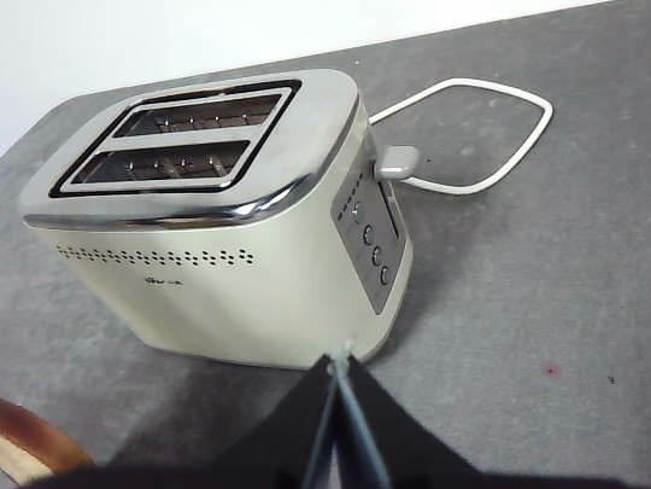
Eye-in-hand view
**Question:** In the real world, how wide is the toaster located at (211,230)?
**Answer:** 27.9 centimeters.

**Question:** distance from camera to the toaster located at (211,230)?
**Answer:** 30.8 centimeters.

